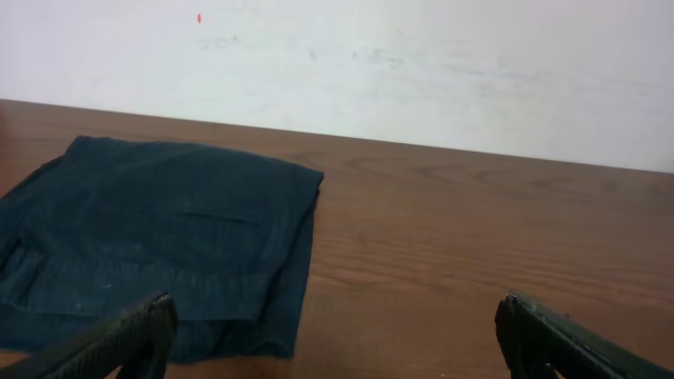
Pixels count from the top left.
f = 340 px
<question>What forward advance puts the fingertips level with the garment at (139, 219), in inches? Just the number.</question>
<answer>7.2</answer>
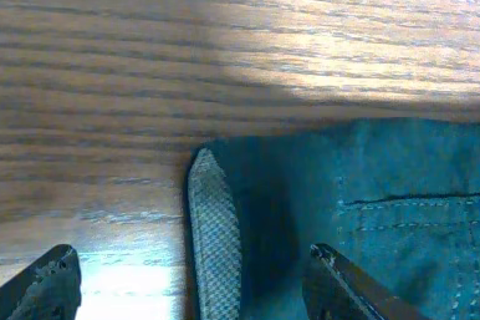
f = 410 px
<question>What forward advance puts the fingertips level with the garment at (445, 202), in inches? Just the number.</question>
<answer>1.4</answer>
